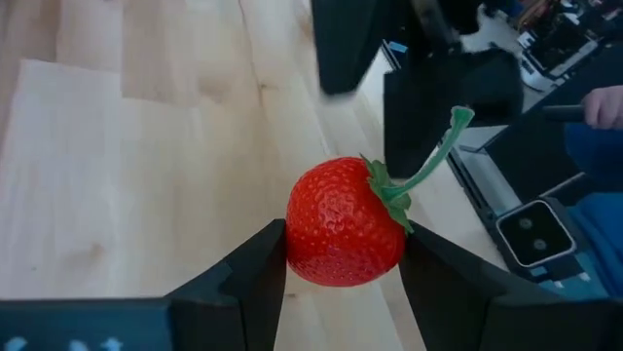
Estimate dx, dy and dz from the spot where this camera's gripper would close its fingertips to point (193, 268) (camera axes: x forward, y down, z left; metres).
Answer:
(0.035, 0.022, 0.066)

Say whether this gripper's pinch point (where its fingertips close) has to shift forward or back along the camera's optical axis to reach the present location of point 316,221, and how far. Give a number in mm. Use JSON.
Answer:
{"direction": "back", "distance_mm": 22}

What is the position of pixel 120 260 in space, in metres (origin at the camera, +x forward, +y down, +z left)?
(0.132, 0.034, 0.082)

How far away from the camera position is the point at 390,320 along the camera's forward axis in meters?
0.18

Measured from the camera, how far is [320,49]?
94mm

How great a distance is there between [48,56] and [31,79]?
0.02m

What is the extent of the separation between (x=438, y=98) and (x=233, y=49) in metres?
0.18

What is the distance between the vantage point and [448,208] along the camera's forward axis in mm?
267

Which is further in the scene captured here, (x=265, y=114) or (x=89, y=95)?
(x=265, y=114)

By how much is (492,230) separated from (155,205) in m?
0.26

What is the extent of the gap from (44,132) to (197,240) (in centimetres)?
8.7

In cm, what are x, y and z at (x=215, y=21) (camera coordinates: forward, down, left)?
(25.5, -12.8, 8.0)

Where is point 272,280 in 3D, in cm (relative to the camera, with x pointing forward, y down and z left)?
(8.1, 2.6, 1.1)

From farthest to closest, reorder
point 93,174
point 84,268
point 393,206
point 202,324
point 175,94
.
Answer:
point 175,94 > point 93,174 > point 84,268 > point 393,206 > point 202,324

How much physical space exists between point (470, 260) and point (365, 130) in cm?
20.8

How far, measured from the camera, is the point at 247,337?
0.06 meters

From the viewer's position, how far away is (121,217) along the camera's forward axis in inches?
5.57

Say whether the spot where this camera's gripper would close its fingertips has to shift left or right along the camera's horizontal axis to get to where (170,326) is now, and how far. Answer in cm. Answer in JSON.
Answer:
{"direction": "left", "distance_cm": 2.7}

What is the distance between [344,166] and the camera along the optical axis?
0.09 meters

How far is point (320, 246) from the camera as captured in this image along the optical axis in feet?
0.29

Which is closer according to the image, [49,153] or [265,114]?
[49,153]

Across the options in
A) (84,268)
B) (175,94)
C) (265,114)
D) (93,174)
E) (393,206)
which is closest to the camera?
(393,206)

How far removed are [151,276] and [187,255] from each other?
0.056 feet

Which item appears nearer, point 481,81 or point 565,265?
point 481,81

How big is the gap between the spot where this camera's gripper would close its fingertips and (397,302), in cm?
10.5

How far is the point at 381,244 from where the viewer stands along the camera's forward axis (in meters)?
0.09

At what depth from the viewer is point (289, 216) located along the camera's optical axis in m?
0.10
